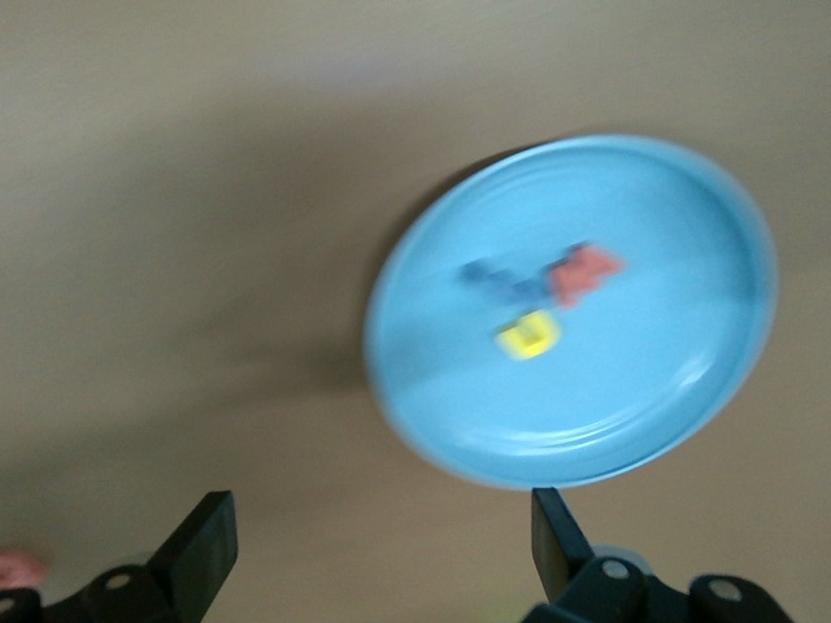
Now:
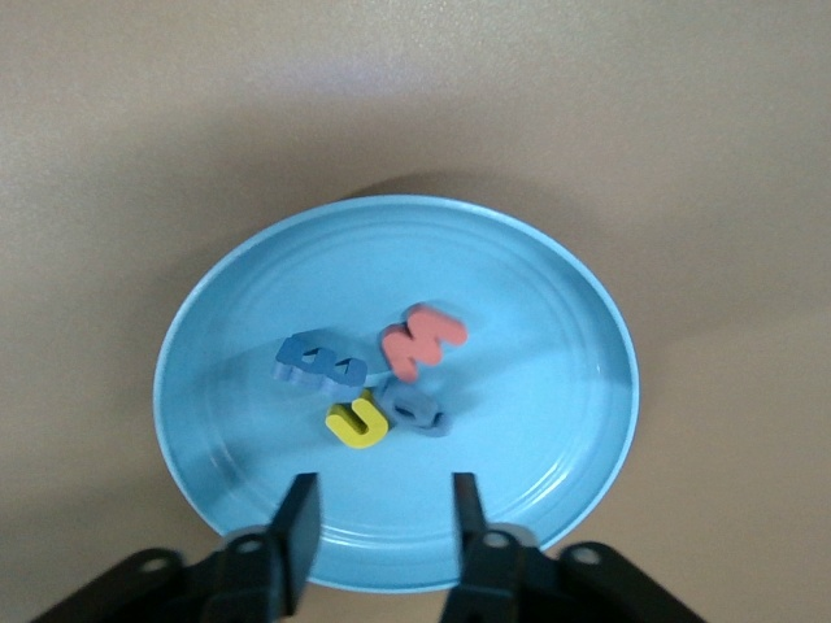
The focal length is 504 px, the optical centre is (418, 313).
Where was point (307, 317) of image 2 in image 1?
[496, 243]
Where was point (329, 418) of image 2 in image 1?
[501, 334]
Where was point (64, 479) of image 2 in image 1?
[259, 384]
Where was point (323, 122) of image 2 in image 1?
[538, 78]
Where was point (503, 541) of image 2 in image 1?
on the gripper
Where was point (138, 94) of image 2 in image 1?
[393, 48]
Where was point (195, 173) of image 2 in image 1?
[426, 116]
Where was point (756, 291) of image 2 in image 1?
out of view
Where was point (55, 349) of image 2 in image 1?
[277, 266]
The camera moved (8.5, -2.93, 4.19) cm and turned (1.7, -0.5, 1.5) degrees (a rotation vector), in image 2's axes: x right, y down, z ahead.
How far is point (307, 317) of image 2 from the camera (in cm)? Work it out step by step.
Match in image 1: (496, 243)
Lens distortion: small
Corrected for the turn = (496, 243) rotated by (-1.7, 0.5, -1.5) degrees = (499, 256)
Disparity in x = 499 - 307 = 192 px
Pixels from centre = 499 - 418 = 81 px
Depth = (focal length * move right - pixels from centre * move ahead) / disparity = (504 * 8.5 - 81 * 4.19) / 192 = (4284 - 339.39) / 192 = 3944.61 / 192 = 20.5 cm
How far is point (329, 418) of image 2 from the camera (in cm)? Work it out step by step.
Match in image 1: (501, 334)
Lens distortion: small
Corrected for the turn = (501, 334) rotated by (-1.7, 0.5, -1.5) degrees = (506, 347)
Disparity in x = 506 - 329 = 177 px
Pixels from centre = 506 - 418 = 88 px
Depth = (focal length * move right - pixels from centre * move ahead) / disparity = (504 * 8.5 - 88 * 4.19) / 177 = (4284 - 368.72) / 177 = 3915.28 / 177 = 22.1 cm
